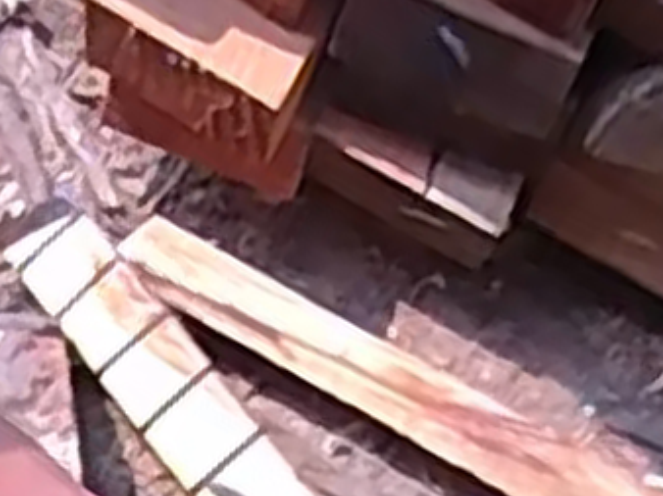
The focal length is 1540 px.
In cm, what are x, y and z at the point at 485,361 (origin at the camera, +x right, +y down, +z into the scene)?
(9.2, 6.8, 92.7)

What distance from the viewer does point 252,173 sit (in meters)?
0.846

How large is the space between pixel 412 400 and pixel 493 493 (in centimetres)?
7.1

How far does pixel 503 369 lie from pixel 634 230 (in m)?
0.127

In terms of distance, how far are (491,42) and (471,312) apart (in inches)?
9.08

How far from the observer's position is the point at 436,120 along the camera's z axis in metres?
0.823

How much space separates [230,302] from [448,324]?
13.8cm

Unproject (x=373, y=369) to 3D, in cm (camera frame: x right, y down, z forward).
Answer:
(2.4, 6.9, 87.9)

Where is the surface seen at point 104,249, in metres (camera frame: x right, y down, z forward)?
(-0.129, 0.001, 0.876)

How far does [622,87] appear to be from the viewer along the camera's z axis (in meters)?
0.747

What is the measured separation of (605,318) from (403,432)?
0.485 ft

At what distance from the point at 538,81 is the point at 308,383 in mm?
230

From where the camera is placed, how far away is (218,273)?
903 mm

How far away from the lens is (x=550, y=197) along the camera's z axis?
86.0cm

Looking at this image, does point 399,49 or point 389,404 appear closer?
point 399,49

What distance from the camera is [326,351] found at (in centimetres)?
88.5

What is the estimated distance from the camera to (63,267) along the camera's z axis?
87.3 centimetres

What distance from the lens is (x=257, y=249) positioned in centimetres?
95.7

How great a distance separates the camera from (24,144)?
963mm
